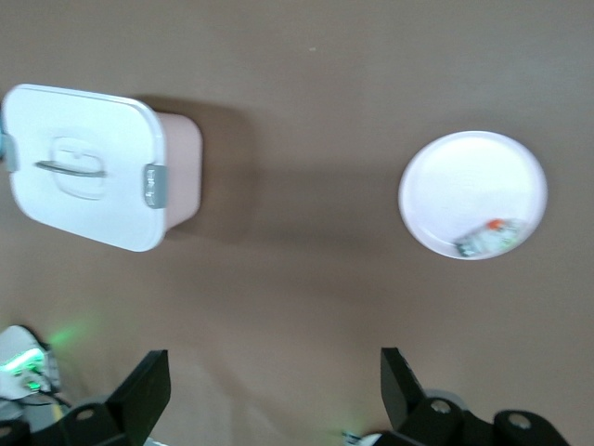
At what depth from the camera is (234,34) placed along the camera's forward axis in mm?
589

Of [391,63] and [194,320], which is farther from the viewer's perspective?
[194,320]

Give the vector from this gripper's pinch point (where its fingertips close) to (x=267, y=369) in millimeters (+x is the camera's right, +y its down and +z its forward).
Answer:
(-54, 239, 575)

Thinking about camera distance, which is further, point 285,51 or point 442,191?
point 285,51

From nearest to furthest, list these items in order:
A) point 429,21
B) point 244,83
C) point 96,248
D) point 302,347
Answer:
point 429,21
point 244,83
point 302,347
point 96,248

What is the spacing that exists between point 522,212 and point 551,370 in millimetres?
252

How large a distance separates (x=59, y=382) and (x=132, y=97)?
0.87 meters

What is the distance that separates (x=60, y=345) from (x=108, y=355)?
18.2 cm

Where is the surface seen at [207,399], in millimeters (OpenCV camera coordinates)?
(-212, 403, 825)

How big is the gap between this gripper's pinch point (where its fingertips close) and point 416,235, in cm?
43.0

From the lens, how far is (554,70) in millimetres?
450

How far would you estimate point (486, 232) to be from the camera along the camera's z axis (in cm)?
50.4

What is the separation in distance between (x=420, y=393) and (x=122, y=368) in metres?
0.99

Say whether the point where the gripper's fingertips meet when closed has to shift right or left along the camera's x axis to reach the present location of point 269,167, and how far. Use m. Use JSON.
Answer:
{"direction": "left", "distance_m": 0.041}

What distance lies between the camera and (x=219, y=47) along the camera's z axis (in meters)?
0.60

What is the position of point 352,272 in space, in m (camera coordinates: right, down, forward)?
(0.091, 0.083, 0.617)

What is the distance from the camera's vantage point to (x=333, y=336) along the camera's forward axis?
2.175 feet

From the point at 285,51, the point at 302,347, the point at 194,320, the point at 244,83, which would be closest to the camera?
the point at 285,51

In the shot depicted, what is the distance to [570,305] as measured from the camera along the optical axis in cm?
50.8

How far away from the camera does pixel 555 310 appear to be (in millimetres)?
517

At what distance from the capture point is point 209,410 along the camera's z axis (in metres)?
0.83

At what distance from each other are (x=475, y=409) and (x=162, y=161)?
64.4 cm

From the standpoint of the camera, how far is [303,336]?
2.254 feet

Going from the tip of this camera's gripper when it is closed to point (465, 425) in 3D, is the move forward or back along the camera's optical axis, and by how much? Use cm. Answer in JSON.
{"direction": "back", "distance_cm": 6.5}

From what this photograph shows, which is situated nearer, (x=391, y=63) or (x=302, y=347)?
(x=391, y=63)

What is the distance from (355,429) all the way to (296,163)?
1.723 feet

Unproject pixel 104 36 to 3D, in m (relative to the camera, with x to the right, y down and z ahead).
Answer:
(-0.373, -0.359, 0.681)
